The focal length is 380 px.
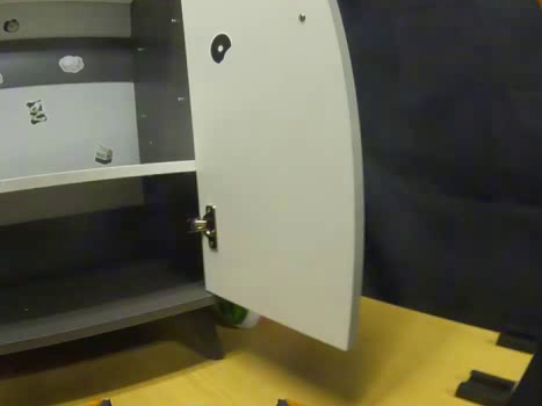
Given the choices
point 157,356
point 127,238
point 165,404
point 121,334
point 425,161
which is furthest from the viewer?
point 425,161

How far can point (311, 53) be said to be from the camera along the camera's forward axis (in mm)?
298

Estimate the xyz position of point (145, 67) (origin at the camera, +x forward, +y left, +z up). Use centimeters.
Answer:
(60.0, 21.0, 28.2)

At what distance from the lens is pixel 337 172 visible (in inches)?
11.62

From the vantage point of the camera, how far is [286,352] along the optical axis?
0.524 metres

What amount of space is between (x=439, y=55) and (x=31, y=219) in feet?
4.233

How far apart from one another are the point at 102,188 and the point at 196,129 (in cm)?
26.8

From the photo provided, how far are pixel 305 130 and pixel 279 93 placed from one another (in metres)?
0.053

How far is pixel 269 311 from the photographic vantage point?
0.380 m

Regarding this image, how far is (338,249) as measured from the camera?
0.302 m

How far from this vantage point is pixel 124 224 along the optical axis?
2.103 feet

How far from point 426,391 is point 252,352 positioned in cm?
27.1

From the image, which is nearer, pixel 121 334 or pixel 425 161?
pixel 121 334

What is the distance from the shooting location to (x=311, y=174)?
318mm

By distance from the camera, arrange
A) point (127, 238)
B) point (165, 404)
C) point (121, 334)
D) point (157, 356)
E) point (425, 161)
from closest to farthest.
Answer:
point (165, 404), point (157, 356), point (121, 334), point (127, 238), point (425, 161)

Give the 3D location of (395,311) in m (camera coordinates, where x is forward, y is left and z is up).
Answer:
(0.652, -0.244, -0.222)

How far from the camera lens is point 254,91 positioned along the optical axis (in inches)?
14.24

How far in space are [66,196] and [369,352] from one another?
0.581 metres

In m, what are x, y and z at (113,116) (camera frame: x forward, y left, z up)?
(0.640, 0.288, 0.194)

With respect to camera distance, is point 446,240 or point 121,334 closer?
point 121,334

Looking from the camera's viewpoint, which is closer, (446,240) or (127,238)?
(127,238)

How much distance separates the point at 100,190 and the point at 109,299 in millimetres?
244

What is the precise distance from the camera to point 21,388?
36.7cm
